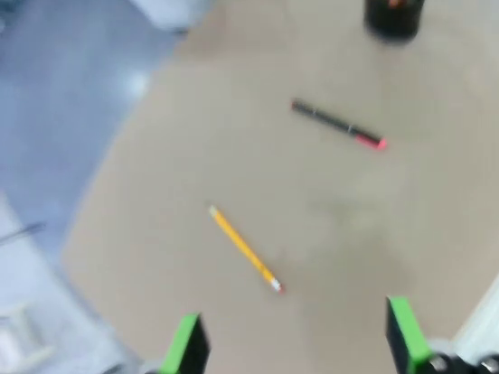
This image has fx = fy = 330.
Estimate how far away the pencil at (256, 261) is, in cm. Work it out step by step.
Actual size ≈ 15.3 cm
Opposite edges: (209, 207), (282, 292)
Size in pixels = sqrt((282 - 209)^2 + (292 - 207)^2) = 112 px
Distance from the camera = focal length * actual size / size in pixels = 330 * 15.3 / 112 = 45.1 cm
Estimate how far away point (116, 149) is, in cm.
48.5
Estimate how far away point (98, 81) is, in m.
1.633
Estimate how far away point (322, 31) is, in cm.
42.1
